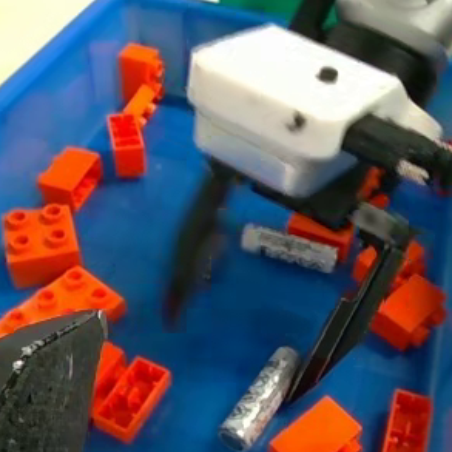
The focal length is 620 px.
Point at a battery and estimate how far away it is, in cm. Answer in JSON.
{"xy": [255, 408], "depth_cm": 23.0}
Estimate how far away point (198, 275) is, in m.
0.246
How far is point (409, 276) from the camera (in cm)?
28.1
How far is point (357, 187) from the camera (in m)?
0.220
